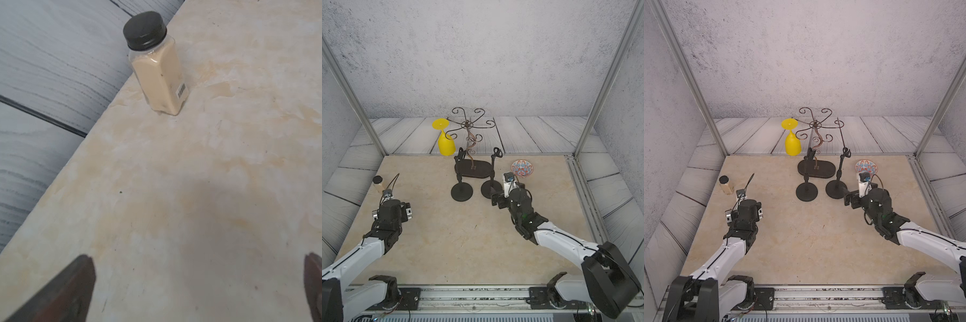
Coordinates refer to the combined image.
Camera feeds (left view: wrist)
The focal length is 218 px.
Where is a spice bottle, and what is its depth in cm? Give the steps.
Location: (157, 66)
Edges: (133, 71), (178, 58)
Size in the image = sqrt((178 - 133)^2 + (71 - 58)^2) = 47 px
True size ≈ 5.2 cm
Distance = focal length * true size / size in the image = 218 * 5.2 / 47 = 24.1 cm
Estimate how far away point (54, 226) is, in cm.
23.9
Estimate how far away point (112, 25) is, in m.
0.354
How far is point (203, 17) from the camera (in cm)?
41.0
